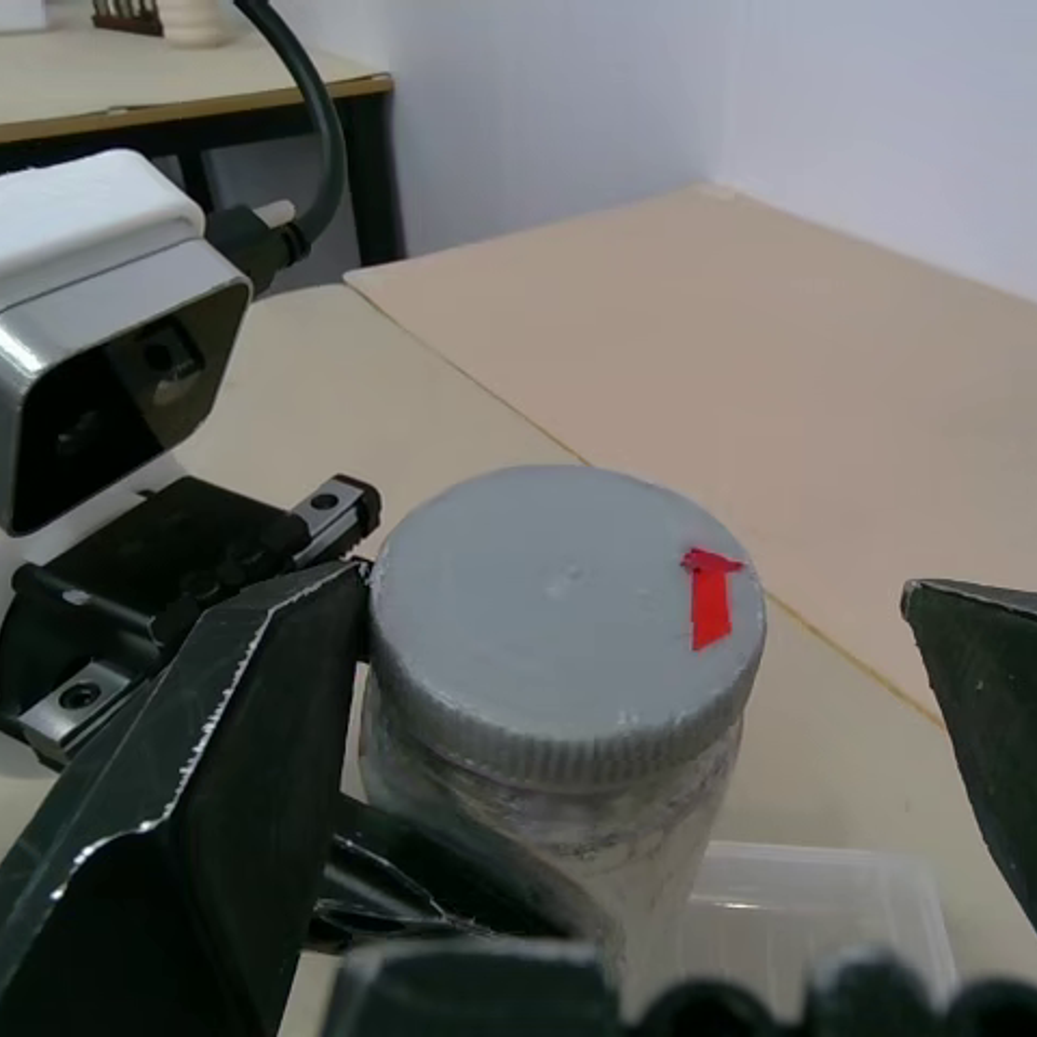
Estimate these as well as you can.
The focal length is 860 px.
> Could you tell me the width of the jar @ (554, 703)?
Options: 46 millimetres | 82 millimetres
46 millimetres
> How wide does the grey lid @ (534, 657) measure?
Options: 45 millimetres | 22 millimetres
45 millimetres
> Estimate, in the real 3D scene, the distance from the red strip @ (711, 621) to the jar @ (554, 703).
22 millimetres
